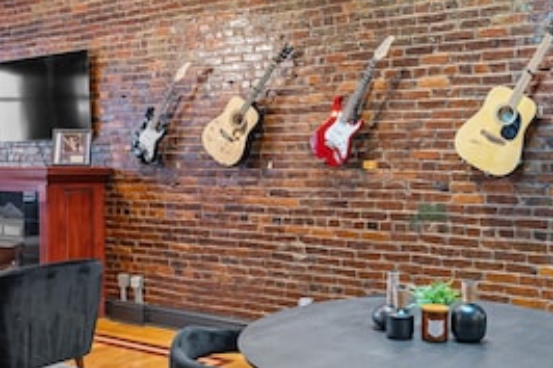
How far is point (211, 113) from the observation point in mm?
5310

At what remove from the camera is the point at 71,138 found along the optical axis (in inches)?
247

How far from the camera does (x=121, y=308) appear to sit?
230 inches

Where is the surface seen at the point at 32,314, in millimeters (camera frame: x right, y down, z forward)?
(-1303, 712, 3784)

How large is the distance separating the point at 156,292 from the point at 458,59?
3085 mm

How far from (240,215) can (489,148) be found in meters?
2.01

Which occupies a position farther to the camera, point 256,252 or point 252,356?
point 256,252

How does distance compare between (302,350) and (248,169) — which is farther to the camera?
(248,169)

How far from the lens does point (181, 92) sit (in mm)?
5507

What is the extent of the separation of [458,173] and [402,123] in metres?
0.50

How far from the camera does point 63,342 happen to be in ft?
13.1

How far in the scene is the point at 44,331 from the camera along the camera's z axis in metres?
3.86

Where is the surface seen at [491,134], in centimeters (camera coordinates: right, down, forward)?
(122, -28, 382)

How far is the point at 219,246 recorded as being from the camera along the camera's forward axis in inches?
207

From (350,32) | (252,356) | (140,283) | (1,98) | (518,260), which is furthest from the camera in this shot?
(1,98)

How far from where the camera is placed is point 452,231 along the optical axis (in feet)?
13.3

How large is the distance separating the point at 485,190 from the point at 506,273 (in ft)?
1.63

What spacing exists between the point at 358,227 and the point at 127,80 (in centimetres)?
256

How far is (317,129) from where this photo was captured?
464cm

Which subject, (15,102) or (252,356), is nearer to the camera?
(252,356)

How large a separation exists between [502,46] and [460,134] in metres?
0.55

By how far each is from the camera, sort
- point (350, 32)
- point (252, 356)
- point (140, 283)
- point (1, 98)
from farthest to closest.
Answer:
point (1, 98) → point (140, 283) → point (350, 32) → point (252, 356)

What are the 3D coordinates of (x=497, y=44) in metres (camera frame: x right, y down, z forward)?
(1.28, -0.80, 3.90)
